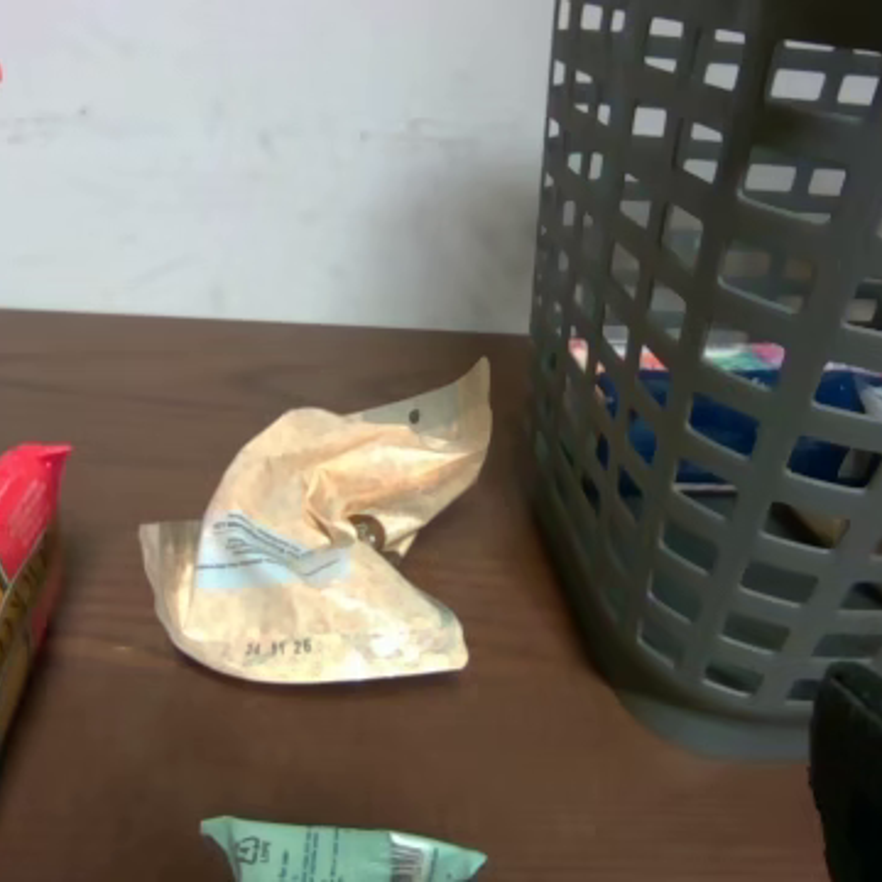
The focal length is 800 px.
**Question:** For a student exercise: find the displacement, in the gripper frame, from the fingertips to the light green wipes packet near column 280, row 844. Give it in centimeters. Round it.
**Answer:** left by 2 centimetres; down by 13 centimetres; forward by 8 centimetres

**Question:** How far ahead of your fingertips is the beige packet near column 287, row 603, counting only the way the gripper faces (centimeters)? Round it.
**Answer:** 17 centimetres

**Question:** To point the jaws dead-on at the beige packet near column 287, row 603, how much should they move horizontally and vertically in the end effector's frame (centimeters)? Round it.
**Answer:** left by 3 centimetres; down by 11 centimetres

